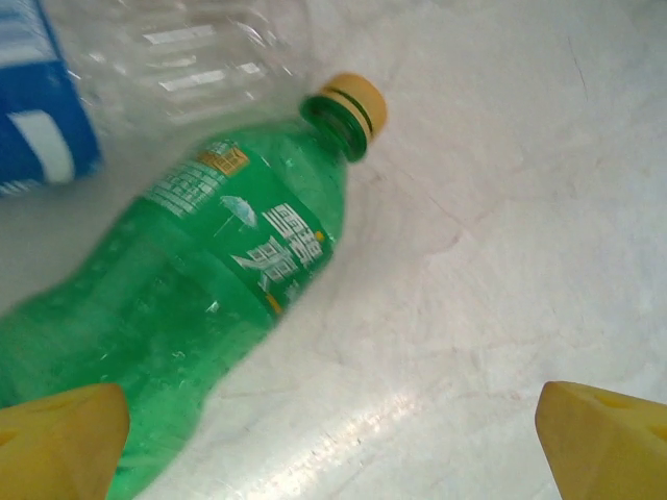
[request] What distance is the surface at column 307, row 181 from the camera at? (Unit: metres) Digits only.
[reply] 0.131
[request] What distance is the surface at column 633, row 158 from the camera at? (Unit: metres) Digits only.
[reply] 0.290
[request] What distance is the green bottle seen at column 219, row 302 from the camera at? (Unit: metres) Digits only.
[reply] 0.110
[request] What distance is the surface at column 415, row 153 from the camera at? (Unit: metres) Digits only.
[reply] 0.213
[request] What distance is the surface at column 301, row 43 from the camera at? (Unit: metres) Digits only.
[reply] 0.195
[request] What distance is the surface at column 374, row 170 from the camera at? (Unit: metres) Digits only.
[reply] 0.202
